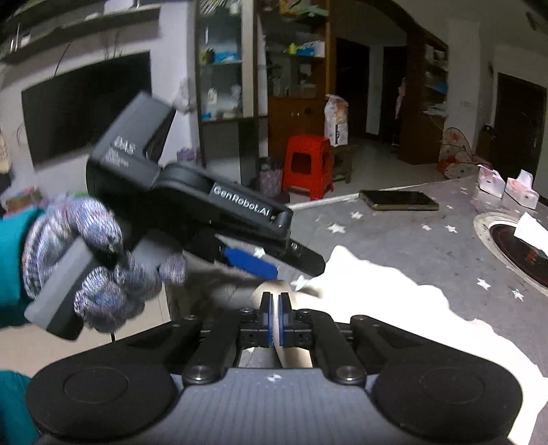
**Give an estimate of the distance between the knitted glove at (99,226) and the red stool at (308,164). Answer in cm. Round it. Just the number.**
197

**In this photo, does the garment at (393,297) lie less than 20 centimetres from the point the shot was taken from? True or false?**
False.

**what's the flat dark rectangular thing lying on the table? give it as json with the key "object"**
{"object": "phone"}

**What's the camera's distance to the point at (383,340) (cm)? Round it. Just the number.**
7

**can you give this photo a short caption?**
two black grippers over a white cloth

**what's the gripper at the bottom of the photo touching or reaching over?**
white cloth

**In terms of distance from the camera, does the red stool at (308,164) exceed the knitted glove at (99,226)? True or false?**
True.

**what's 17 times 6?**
102

